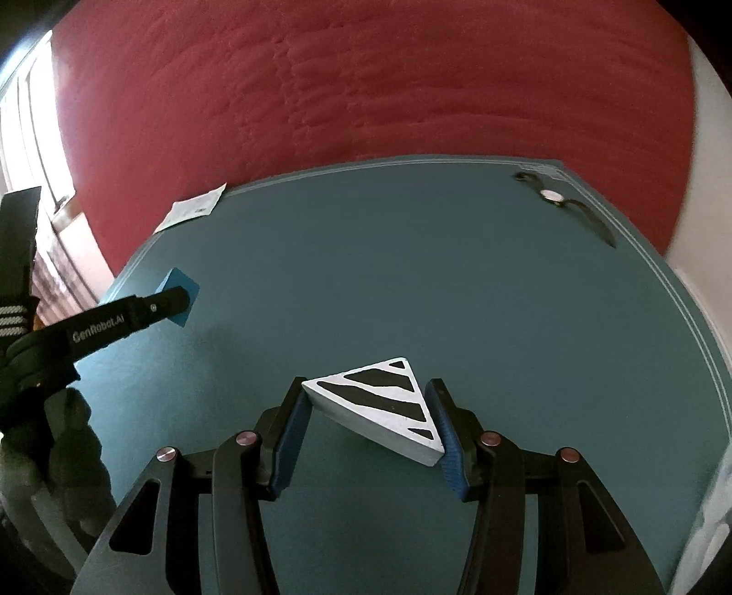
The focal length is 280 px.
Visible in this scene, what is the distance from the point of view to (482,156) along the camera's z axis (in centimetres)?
39.4

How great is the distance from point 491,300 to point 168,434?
24.3 centimetres

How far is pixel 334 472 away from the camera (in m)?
0.123

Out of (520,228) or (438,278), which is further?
(520,228)

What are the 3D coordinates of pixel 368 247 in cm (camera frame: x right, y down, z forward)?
(0.0, -5.6, 24.7)

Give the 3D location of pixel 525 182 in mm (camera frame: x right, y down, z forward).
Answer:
(215, -175, 313)

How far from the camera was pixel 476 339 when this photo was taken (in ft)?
0.543

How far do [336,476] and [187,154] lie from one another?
587 mm

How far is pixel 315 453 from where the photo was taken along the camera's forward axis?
0.131m

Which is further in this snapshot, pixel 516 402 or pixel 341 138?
pixel 341 138

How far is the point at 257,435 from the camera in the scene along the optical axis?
7.5 cm

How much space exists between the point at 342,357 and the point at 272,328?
0.061 meters

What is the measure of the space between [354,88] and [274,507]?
1.648 feet

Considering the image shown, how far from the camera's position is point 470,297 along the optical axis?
189mm

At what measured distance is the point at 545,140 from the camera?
35.2cm

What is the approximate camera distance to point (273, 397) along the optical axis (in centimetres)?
15.7

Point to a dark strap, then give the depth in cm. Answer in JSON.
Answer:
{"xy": [590, 217], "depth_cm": 22.7}

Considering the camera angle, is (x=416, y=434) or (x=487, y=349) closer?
(x=416, y=434)
